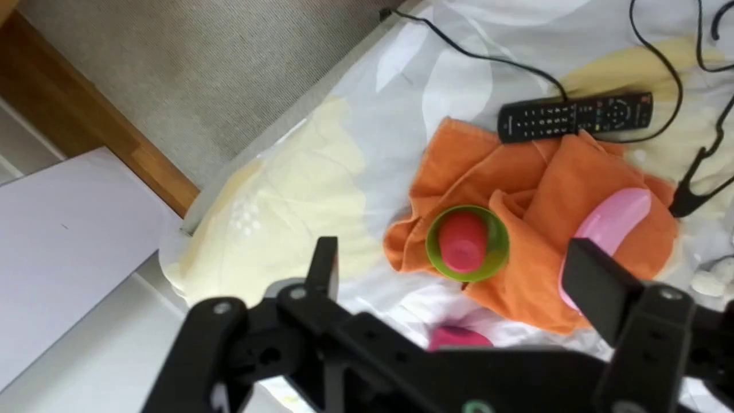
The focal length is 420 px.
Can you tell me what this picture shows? A black gripper is held over a bed with patterned bedding, where an orange cloth, a green bowl with a red and pink object in it, a black remote, some cables and other pink items are lying.
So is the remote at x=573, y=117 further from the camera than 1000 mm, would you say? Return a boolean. false
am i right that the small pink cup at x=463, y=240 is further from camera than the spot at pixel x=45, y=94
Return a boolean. false
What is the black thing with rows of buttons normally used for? It is a remote control, normally used to operate a TV or similar device from a distance.
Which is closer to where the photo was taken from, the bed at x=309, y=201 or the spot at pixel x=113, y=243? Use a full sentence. Between the spot at pixel x=113, y=243 and the bed at x=309, y=201, the nearer to the camera turns out to be the bed at x=309, y=201.
